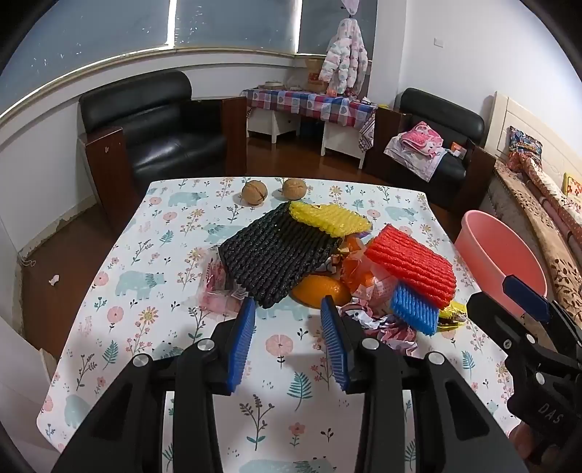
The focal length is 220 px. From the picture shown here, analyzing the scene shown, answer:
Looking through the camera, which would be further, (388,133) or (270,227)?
(388,133)

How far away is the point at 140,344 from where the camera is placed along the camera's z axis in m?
0.16

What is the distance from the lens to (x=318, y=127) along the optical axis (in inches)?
81.60

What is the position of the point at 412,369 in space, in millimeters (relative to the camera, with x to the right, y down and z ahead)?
(46, 46, 66)

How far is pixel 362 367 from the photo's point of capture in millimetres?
68

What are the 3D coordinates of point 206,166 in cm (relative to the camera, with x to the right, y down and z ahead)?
(-43.5, -41.9, 106.7)

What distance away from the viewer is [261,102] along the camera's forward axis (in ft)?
5.69

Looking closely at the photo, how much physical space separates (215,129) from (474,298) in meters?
1.30

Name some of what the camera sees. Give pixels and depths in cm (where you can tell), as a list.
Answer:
- floral tablecloth (146, 291): 20.1 cm
- pink bucket (502, 255)
- orange (320, 289): 20.2 cm
- checkered side table (313, 106): 151.1 cm
- bed (538, 189)
- pink wrapper (218, 291): 20.7 cm

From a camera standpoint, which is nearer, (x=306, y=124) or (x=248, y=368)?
(x=248, y=368)

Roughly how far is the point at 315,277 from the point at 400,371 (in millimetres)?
150

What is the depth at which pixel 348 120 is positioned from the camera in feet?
4.73

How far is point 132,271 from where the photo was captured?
0.712ft

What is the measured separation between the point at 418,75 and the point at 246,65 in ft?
5.32

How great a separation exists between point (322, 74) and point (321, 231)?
186.1 cm

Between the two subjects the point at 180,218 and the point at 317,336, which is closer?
the point at 317,336

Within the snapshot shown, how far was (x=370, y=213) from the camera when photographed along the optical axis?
1.090 feet

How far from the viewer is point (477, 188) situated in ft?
3.50
